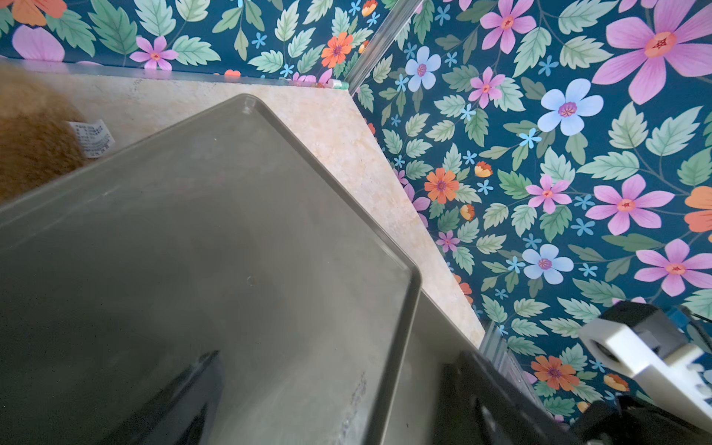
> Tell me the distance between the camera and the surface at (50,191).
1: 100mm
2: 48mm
1
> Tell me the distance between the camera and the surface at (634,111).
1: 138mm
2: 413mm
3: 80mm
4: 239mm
2
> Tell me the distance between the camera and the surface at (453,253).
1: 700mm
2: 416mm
1
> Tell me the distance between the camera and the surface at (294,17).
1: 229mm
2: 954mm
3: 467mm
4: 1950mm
3
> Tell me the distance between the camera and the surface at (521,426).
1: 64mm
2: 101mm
1
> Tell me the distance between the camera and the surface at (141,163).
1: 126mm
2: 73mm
1
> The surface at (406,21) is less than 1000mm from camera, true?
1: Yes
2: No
1
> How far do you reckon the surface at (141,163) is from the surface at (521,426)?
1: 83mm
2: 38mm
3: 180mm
3
